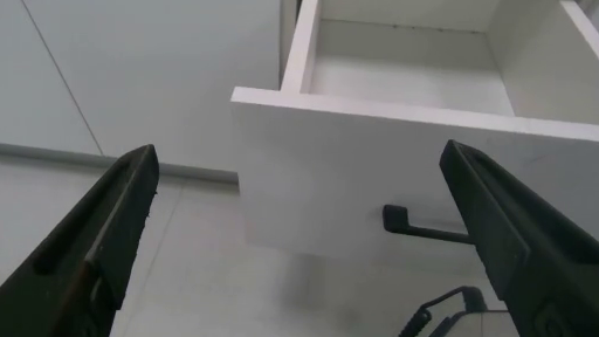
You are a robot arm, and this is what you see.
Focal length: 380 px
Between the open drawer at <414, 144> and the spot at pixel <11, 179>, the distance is one hundred centimetres.
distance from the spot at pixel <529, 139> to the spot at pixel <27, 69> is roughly seventy-six centimetres
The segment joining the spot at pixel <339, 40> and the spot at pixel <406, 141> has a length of forty-one centimetres.
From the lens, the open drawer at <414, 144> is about thirty centimetres away.
